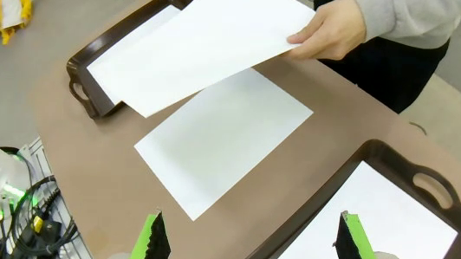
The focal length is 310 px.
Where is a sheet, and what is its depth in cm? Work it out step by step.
Pixel: (227, 128)
Endpoints: (163, 183), (274, 85)
Span in the image = sqrt((274 - 163)^2 + (183 - 85)^2) = 148 px
True span ≈ 29.0 cm
Depth = focal length * true span / span in the image = 310 * 29.0 / 148 = 60.7 cm
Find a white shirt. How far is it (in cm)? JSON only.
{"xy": [11, 6], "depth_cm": 271.7}
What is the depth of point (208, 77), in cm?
39.7
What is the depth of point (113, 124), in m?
0.642
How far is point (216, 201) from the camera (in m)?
0.518
